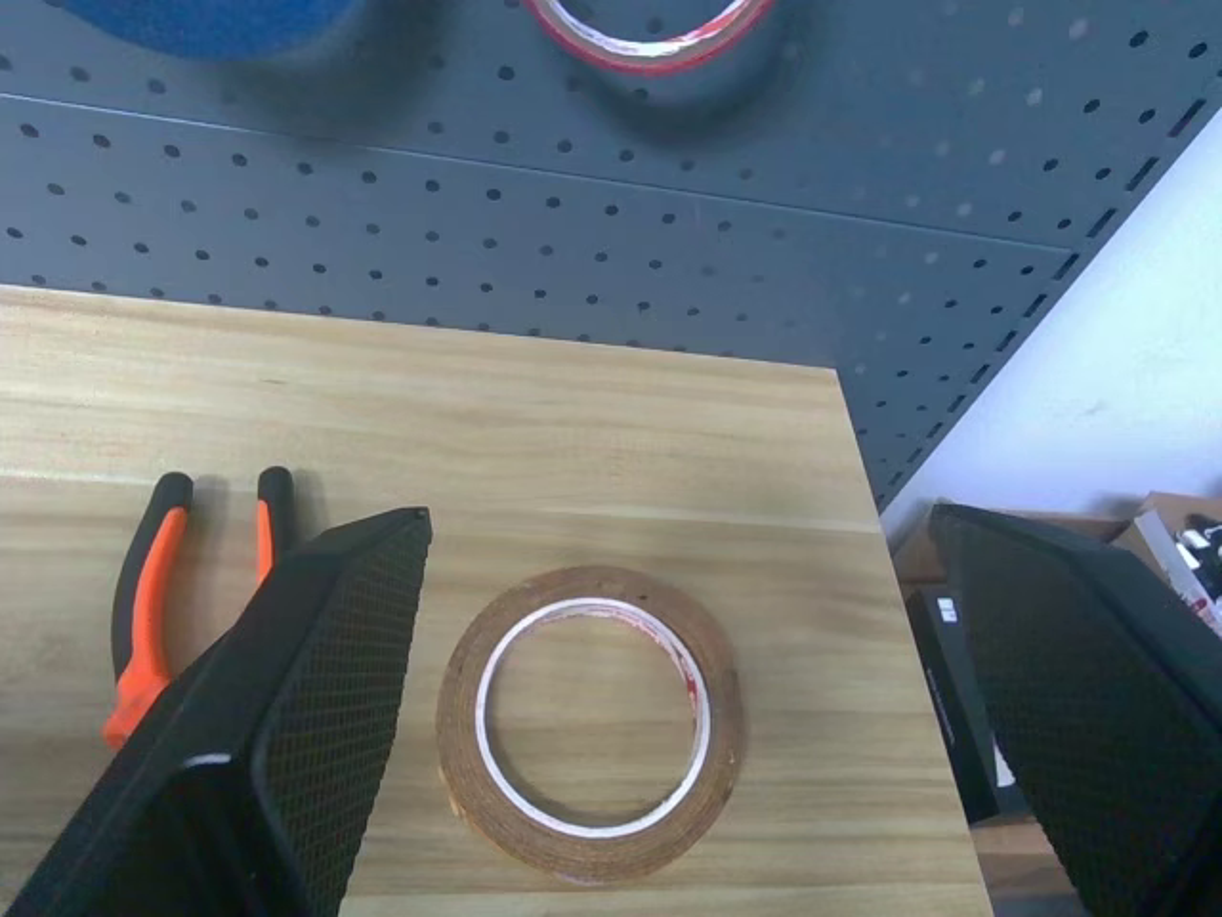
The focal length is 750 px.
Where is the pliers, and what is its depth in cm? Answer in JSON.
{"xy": [138, 619], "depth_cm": 22.4}
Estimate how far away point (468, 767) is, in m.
0.223
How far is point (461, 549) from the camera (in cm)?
27.6
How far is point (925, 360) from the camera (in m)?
0.382
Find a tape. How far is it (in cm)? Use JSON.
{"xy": [592, 854], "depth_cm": 21.8}
